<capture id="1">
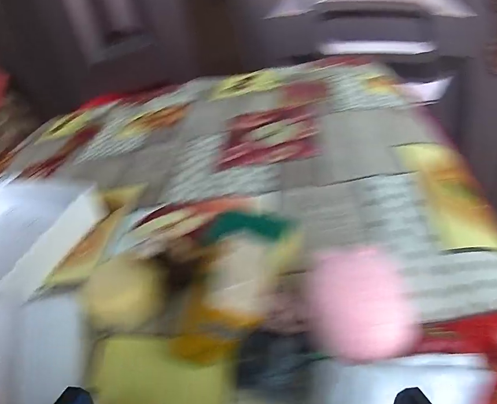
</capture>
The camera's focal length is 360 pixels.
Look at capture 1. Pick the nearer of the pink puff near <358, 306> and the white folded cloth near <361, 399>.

white folded cloth

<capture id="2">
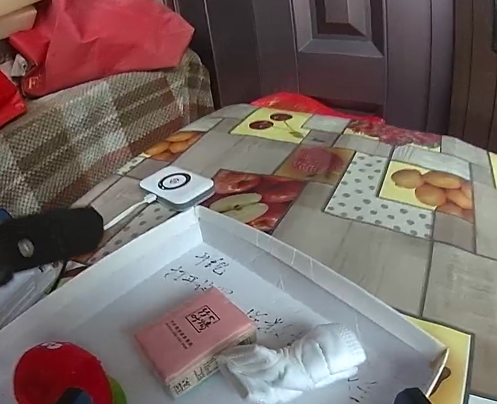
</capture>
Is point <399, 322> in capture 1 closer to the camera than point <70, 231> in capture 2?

nope

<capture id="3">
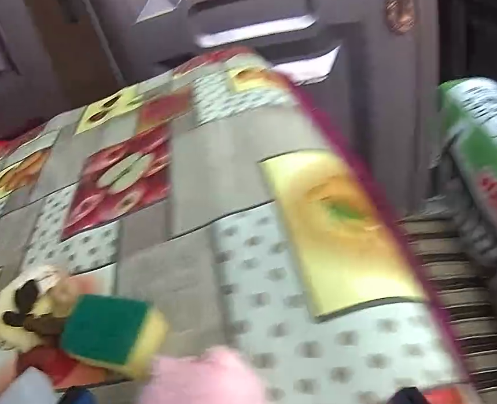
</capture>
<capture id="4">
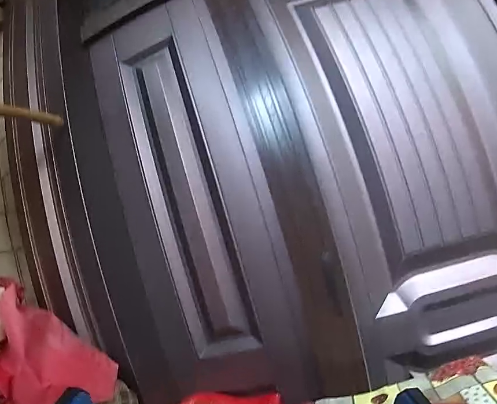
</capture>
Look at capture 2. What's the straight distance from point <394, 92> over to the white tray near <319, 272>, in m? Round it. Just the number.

0.66

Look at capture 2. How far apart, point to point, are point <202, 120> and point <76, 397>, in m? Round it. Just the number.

0.59

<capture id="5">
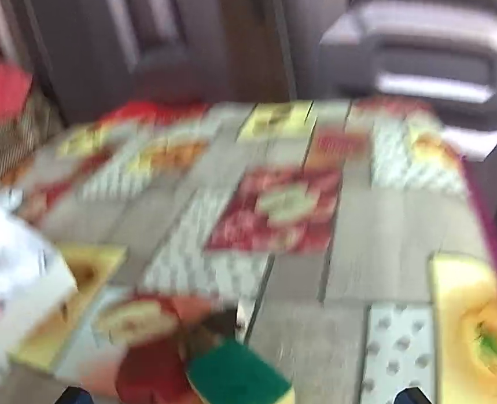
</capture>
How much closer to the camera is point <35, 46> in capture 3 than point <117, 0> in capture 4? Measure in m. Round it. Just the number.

0.45

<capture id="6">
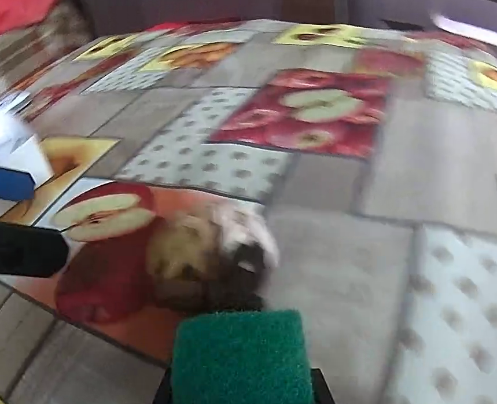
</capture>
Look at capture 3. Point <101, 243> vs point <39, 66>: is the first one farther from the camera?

nope

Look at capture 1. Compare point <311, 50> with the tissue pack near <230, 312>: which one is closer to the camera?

tissue pack near <230, 312>

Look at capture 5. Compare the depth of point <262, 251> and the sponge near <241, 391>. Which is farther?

point <262, 251>

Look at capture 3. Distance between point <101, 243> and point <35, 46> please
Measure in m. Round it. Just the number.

0.72

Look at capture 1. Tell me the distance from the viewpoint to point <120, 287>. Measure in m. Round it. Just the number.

0.24

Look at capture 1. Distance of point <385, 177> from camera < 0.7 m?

yep

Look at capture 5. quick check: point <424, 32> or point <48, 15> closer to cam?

point <424, 32>

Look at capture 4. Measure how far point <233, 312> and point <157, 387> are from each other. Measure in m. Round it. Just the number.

0.33

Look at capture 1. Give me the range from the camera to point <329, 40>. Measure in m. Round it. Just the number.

0.85

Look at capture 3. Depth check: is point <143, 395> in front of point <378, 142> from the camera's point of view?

yep

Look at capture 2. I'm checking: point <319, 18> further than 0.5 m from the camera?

yep

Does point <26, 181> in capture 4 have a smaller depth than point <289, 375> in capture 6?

nope

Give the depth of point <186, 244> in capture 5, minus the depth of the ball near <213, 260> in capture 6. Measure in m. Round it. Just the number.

0.21

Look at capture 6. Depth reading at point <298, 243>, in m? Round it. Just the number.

0.17

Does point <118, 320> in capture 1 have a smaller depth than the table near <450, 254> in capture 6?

nope

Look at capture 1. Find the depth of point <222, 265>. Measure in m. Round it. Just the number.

0.18

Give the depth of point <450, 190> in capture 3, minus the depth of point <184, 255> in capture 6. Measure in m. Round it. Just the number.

0.28

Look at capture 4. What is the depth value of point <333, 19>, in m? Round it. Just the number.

0.97

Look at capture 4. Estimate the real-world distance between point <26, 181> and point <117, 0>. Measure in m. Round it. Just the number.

0.76

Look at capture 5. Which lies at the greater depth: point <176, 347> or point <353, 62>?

point <353, 62>

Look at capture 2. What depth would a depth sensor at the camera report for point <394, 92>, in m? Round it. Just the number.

0.76

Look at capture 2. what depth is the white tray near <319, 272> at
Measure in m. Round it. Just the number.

0.25

